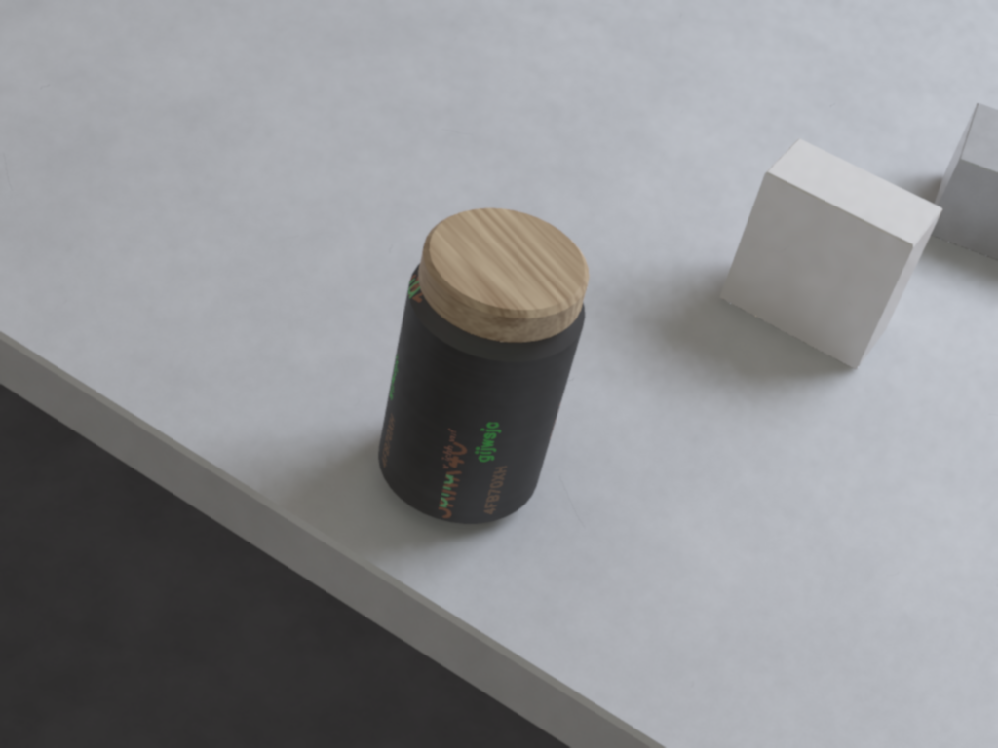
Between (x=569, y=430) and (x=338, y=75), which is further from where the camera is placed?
(x=338, y=75)

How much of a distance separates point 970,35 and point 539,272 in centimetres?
53.9

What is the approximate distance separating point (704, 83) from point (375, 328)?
296mm

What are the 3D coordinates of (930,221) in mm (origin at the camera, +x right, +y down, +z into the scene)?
(188, -66, 677)

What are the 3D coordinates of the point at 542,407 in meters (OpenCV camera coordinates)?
(0.016, 0.012, 0.562)

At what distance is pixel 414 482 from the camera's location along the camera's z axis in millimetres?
586

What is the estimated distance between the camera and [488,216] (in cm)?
56.0

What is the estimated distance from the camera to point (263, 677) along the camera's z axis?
1.30 meters

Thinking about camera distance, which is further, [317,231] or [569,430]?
[317,231]

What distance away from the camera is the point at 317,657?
132.7 cm

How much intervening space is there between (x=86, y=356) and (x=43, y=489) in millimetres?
821

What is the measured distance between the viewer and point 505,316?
20.67 inches

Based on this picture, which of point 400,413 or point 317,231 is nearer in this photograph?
point 400,413

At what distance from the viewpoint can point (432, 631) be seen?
578mm

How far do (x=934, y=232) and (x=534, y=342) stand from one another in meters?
0.34

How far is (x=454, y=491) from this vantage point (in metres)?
0.58

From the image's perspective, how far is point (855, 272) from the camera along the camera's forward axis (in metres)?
0.68
